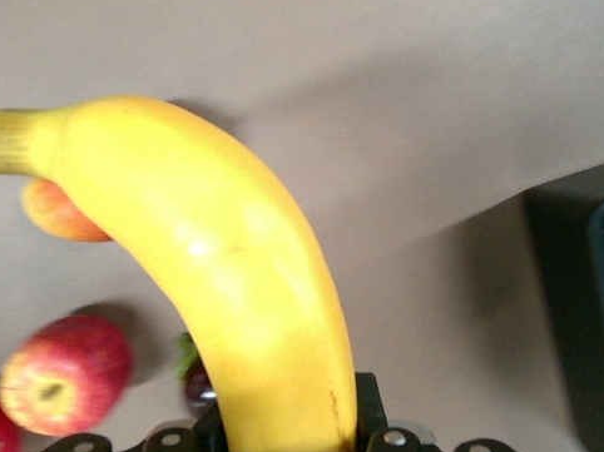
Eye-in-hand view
Query: Estimate the real-world distance between the banana seen at (242, 302) and the spot at pixel (288, 183). Answer in cm. Return JSON.
Result: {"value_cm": 23.3}
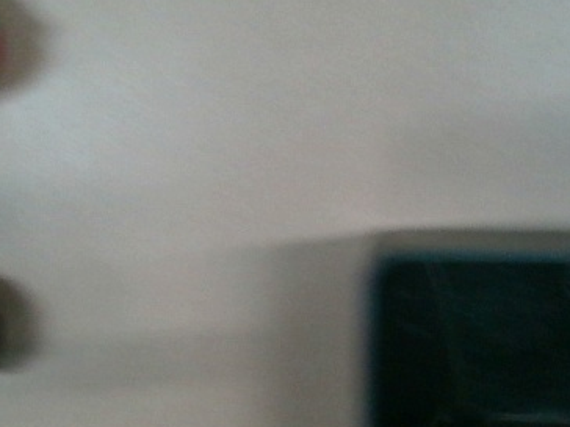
Query: Estimate the real-world distance between the spot at pixel (146, 357) and the spot at pixel (285, 175). Answer in cm. Return JSON.
Result: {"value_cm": 13.7}
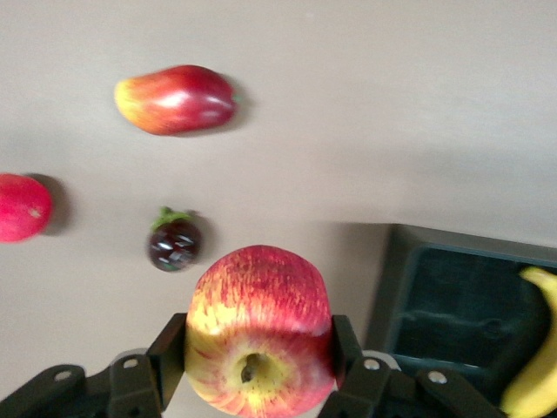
Query: Estimate the real-world distance between the spot at pixel (5, 226) and the green cap seen at (171, 218). Answer in cm. Return JSON.
Result: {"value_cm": 16.8}
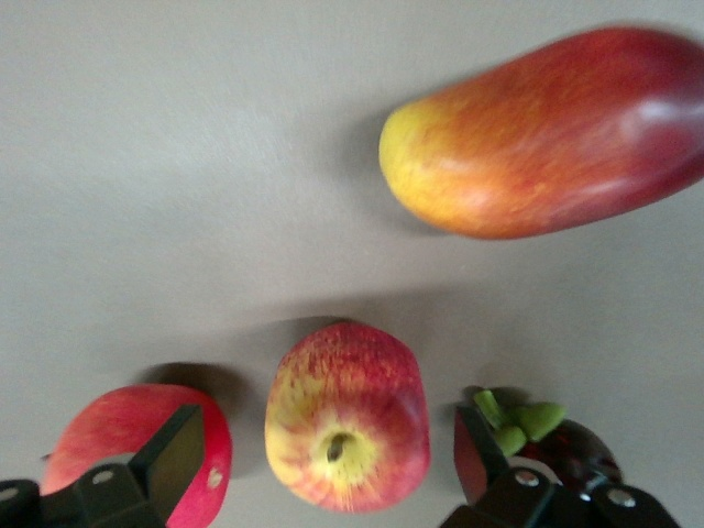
Query: Estimate the real-world distance between the plain red round fruit seen at (120, 436) and the apple seen at (347, 417). Answer in cm. Return JSON.
Result: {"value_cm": 10.0}
